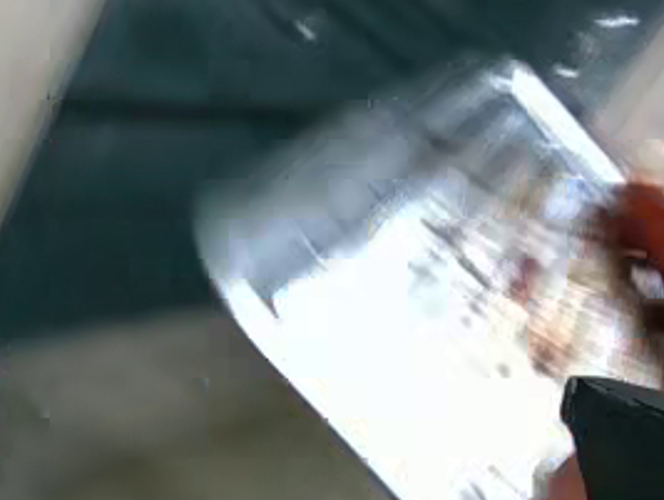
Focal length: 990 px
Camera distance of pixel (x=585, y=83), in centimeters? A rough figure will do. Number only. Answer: 32
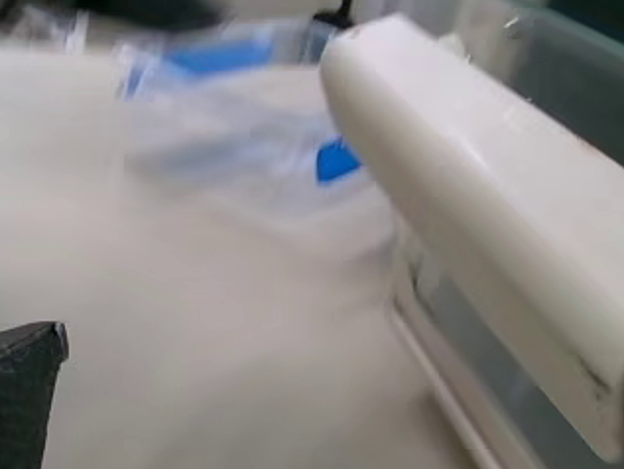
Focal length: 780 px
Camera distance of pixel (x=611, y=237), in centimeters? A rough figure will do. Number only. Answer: 10
